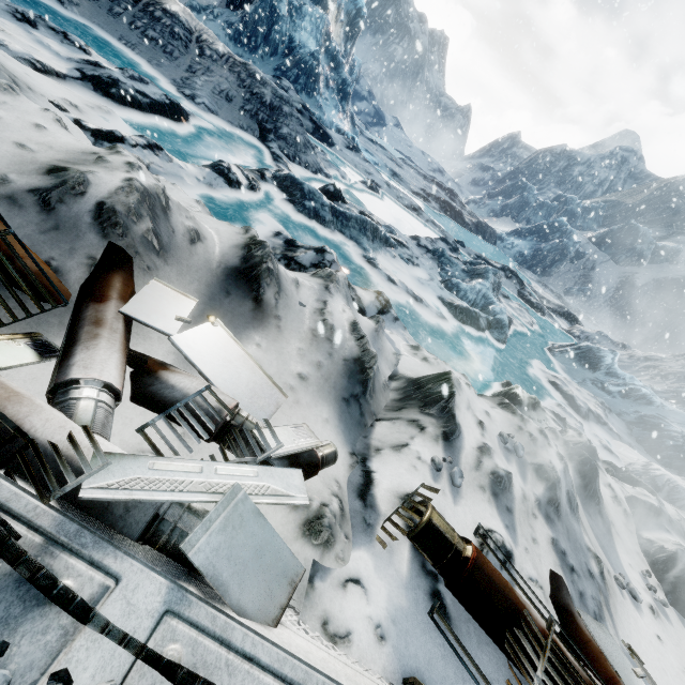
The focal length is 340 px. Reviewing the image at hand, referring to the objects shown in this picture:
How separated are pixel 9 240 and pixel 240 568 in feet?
6.88

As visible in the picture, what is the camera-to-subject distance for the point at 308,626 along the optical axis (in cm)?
161

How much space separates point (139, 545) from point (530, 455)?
140 inches

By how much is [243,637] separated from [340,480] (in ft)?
4.22

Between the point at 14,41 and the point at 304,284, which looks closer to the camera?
the point at 304,284

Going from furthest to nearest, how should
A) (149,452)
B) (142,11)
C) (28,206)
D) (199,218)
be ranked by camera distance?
(142,11), (199,218), (28,206), (149,452)

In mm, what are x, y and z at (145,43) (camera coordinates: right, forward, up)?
(-6090, 10562, 9226)

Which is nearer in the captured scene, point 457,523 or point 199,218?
point 457,523

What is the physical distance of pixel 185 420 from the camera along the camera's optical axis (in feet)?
6.09

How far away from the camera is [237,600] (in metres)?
1.33

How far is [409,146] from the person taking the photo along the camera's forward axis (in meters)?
68.9

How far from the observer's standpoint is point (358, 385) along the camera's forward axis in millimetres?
3396

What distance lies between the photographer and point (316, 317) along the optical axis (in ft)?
12.4

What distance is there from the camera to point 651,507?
4789 mm

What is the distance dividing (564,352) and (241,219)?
12.8 m

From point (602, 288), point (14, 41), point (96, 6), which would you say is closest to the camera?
point (14, 41)

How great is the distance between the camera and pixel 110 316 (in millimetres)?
1930

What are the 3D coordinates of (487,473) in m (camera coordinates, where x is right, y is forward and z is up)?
(1.30, 3.06, -1.17)

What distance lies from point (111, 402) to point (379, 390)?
257 centimetres

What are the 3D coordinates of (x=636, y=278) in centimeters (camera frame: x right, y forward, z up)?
(3161, 3684, 685)

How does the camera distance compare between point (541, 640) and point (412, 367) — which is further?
point (412, 367)

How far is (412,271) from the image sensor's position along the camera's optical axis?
1068 cm

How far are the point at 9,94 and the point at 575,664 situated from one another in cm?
579
